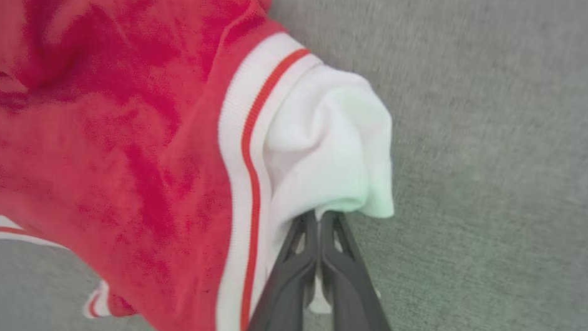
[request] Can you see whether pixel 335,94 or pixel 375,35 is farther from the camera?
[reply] Pixel 375,35.
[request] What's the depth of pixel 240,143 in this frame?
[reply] Roughly 11.6cm.
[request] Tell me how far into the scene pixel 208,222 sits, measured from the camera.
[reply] Roughly 12.8cm.
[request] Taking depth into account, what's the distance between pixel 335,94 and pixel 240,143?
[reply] Roughly 4.0cm.
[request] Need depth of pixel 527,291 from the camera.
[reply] Roughly 11.8cm.
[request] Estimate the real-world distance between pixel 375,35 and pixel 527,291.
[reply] Roughly 12.3cm.
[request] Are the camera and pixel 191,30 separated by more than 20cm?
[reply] No.
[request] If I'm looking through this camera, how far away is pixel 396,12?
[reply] Roughly 13.2cm.
